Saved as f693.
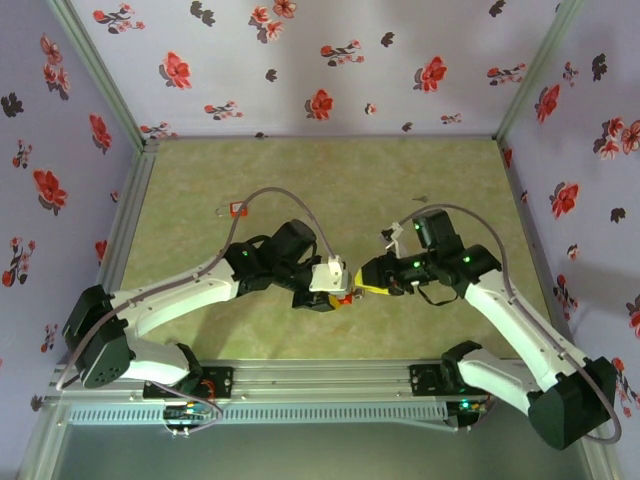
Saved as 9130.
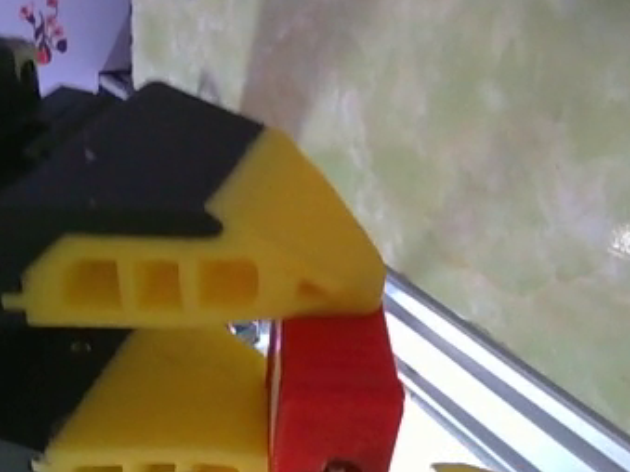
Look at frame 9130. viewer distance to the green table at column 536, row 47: 29.4 centimetres
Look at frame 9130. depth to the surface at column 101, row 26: 74.9 centimetres
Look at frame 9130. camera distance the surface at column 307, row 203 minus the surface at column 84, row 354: -3.0 centimetres
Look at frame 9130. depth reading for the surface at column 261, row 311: 13.0 centimetres
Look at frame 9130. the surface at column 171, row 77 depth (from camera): 60.7 centimetres
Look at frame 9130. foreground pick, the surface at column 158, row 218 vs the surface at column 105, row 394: the surface at column 158, row 218
